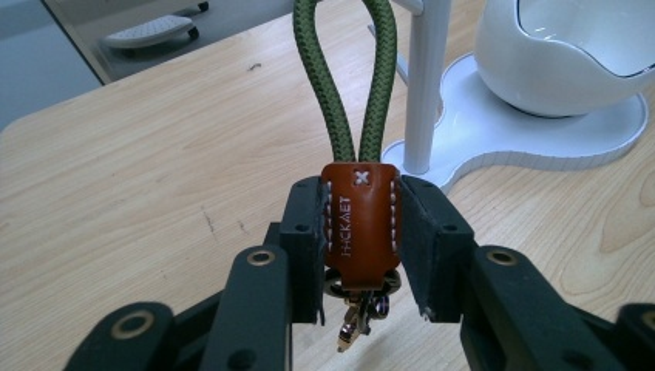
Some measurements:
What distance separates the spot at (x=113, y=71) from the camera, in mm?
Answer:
1654
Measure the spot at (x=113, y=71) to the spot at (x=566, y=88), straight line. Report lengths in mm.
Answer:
1946
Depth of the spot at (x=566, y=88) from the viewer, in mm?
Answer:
231
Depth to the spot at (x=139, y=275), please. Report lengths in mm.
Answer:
235
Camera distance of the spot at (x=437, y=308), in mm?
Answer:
80
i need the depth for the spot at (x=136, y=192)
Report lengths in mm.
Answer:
288
